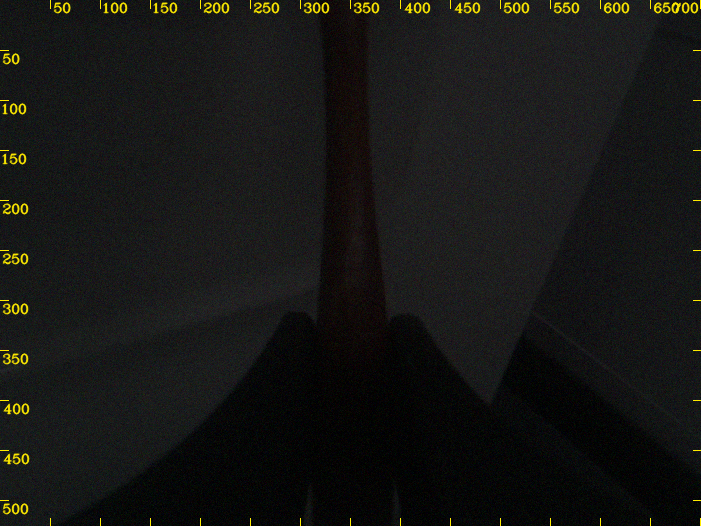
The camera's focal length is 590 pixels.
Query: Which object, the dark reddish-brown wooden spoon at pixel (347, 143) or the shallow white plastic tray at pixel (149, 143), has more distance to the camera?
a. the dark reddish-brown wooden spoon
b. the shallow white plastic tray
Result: b
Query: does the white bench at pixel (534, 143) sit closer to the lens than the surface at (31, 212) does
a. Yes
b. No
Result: b
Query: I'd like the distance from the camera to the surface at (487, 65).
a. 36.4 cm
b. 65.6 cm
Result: a
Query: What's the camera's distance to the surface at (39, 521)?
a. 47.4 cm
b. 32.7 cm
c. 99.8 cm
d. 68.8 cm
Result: b
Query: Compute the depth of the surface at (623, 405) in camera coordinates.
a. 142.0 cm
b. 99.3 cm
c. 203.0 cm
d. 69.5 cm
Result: b
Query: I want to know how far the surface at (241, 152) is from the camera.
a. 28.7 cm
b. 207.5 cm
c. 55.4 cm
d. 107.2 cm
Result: a
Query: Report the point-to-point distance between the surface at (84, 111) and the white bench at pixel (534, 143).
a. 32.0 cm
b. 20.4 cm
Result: a
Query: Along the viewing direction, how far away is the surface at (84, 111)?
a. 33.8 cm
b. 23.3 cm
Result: b
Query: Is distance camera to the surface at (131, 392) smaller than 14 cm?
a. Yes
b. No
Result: b
